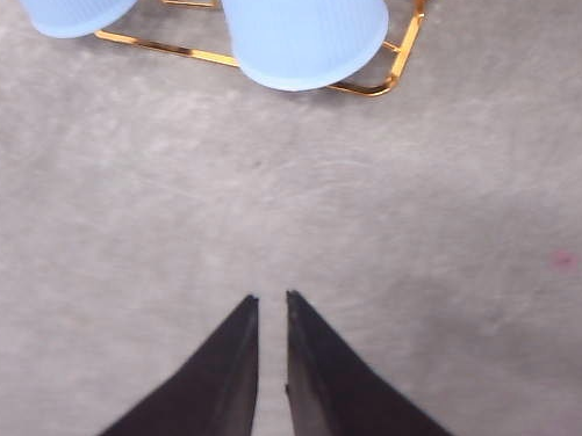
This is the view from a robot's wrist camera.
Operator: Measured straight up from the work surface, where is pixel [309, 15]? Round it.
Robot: 3 inches
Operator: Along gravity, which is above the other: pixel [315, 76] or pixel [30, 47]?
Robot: pixel [315, 76]
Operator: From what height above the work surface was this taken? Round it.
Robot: 10 inches
